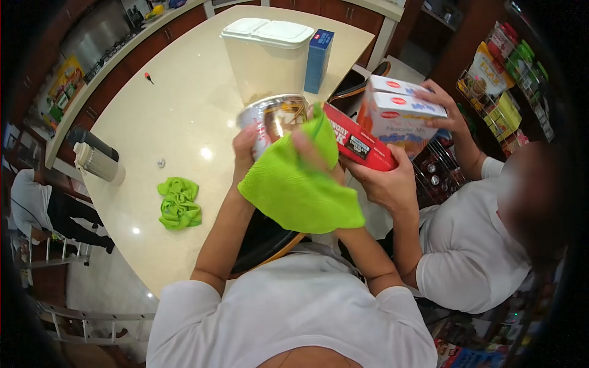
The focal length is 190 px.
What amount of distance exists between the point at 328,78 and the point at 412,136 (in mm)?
403

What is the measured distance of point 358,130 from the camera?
24.9 cm

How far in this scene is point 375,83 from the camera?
285 mm

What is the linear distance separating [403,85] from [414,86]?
2.6 cm

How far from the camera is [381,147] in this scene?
0.263 m

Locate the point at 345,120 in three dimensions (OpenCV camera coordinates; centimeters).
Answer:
(7.8, -8.4, 24.3)

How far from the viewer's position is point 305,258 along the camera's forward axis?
364 millimetres

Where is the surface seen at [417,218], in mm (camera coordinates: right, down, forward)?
(229, 66, 275)

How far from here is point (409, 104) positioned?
264 millimetres

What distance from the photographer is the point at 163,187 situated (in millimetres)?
439

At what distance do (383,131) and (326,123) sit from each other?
0.622 ft

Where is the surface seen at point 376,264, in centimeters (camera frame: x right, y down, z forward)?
(16.2, 15.6, 29.9)

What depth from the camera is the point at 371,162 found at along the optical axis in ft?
0.872

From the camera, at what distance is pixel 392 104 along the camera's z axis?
271 millimetres

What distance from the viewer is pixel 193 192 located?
45.8 cm
